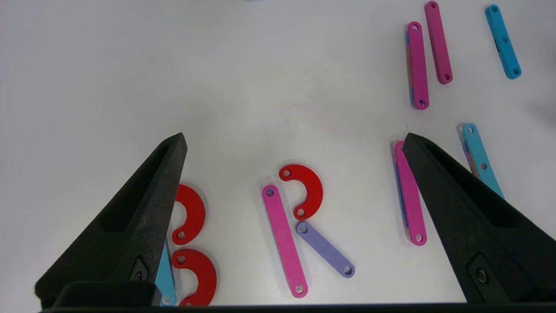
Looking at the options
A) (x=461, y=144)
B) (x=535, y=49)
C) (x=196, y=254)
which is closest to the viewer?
(x=196, y=254)

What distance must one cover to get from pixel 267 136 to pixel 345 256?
0.571 feet

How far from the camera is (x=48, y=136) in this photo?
332mm

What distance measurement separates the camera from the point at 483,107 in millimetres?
391

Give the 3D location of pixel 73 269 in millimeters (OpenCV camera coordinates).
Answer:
(-48, 27, 66)

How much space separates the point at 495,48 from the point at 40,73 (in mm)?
627

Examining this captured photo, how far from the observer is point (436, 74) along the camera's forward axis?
39.4 cm

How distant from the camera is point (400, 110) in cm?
37.9

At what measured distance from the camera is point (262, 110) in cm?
36.0

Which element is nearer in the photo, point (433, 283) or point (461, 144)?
point (433, 283)

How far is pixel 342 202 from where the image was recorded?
13.71 inches

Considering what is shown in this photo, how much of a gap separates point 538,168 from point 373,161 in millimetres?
236

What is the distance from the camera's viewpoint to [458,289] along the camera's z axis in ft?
1.124

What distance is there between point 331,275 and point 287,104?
0.217 meters

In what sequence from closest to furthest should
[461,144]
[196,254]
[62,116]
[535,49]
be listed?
[196,254]
[62,116]
[461,144]
[535,49]

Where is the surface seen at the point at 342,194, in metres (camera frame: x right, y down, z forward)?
(0.084, 0.051, 0.350)

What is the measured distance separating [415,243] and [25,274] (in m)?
0.444

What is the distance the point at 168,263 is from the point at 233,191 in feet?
0.347

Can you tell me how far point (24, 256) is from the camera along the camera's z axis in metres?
0.306

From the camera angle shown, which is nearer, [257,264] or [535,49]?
[257,264]

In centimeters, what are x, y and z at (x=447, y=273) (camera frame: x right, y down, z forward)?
(21.4, 14.8, 34.5)

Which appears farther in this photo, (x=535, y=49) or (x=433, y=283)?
(x=535, y=49)

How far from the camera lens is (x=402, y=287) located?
1.105 ft
